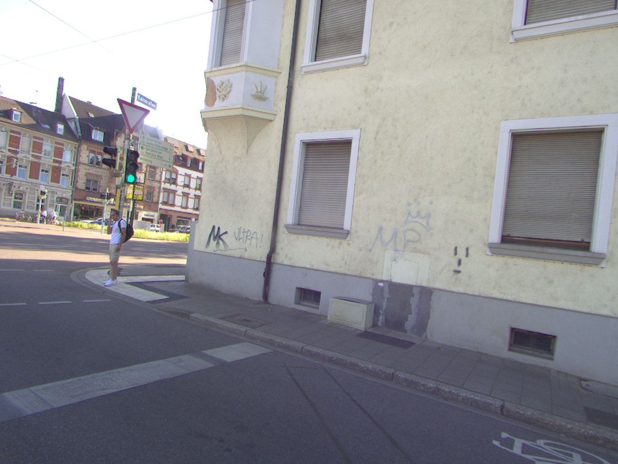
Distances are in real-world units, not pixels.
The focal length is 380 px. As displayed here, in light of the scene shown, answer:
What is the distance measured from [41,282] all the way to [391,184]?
7628mm

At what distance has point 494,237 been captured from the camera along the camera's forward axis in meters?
6.05

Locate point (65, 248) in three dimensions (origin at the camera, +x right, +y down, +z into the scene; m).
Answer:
(-10.27, 0.69, 16.22)

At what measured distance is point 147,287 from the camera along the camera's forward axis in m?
8.93

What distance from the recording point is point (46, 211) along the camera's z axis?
170 feet

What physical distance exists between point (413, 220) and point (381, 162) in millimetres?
1220

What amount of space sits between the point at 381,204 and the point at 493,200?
1.91 meters

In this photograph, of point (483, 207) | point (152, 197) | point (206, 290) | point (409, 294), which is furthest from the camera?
point (152, 197)

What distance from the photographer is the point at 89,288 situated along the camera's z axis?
8.31m

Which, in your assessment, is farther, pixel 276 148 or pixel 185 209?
pixel 185 209

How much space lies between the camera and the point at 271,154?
860 cm

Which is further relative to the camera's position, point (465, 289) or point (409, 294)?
point (409, 294)

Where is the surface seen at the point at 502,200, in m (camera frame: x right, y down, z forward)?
(3.09, -0.48, 6.05)

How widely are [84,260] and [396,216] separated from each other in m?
11.3

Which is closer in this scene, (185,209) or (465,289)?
(465,289)

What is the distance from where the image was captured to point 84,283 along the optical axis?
8.81 metres

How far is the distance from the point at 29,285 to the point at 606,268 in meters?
10.1

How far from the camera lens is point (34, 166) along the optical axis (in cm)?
5041

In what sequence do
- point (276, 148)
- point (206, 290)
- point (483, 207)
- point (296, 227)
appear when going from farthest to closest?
1. point (206, 290)
2. point (276, 148)
3. point (296, 227)
4. point (483, 207)

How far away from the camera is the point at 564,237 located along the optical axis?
5.71 meters

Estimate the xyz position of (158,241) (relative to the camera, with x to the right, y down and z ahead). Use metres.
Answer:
(-12.19, 0.77, 31.13)

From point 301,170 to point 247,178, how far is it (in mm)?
1476

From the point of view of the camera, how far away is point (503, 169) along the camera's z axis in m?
6.07
